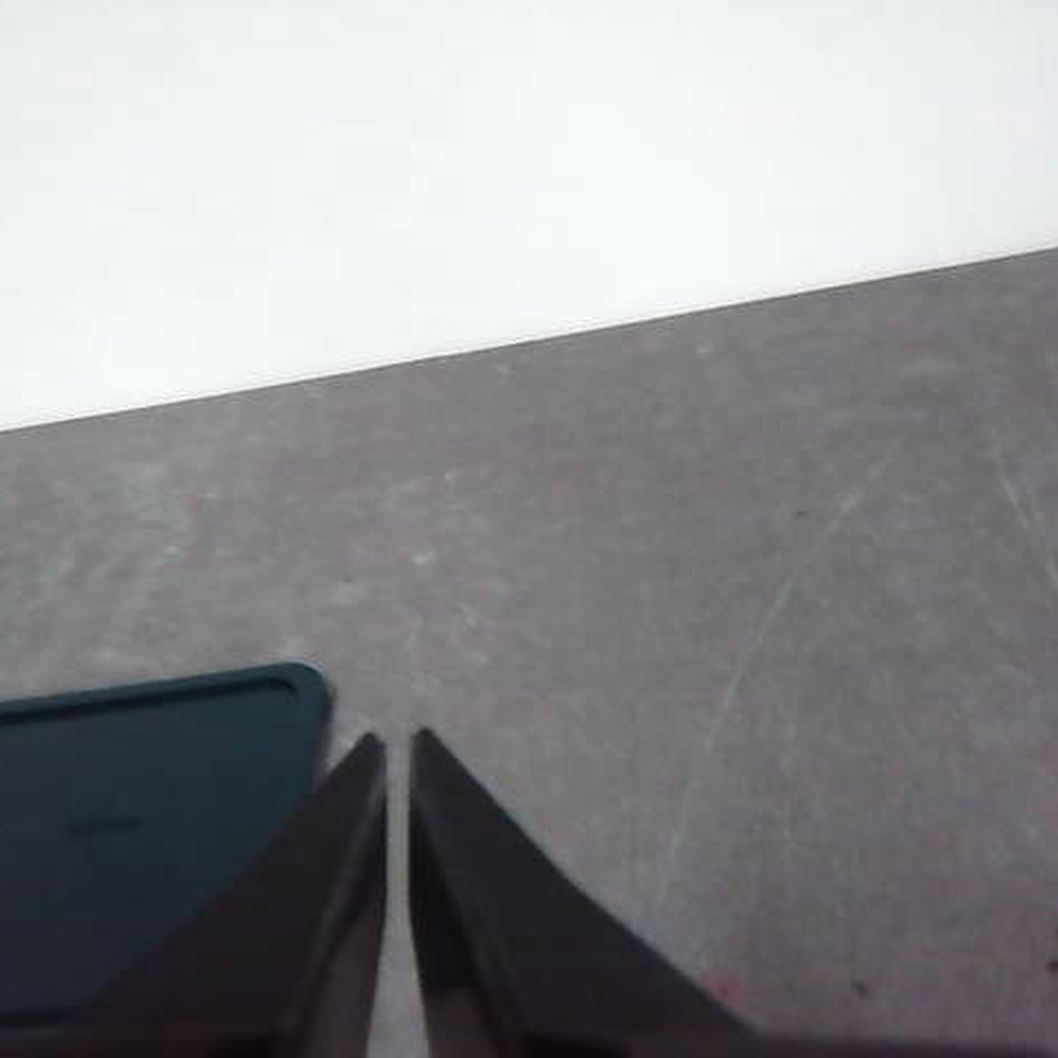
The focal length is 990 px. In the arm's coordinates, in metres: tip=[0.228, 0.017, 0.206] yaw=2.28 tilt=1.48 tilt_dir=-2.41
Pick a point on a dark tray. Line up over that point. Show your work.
Dark tray: pixel (3, 847)
Where the gripper would land: below the picture
Offset right in the picture: about -0.198 m
Offset up in the picture: about 0.198 m
Picture right, in the arm's axes = (cos(yaw), sin(yaw)) = (cos(2.28), sin(2.28)) = (-0.651, 0.759)
Picture up, in the arm's axes = (-sin(yaw), cos(yaw)) = (-0.759, -0.651)
Move = offset right * picture right + offset up * picture up = -0.198 * (-0.651, 0.759) + 0.198 * (-0.759, -0.651) = (-0.021, -0.279) m
Goal = tip + move = (0.228, 0.017) + (-0.021, -0.279) = (0.207, -0.262) m
Distance to move = sqrt((-0.021)^2 + (-0.279)^2) = 0.280 m
Lined up before the move (within 0.02 m)? 0.280 >= 0.02, so no
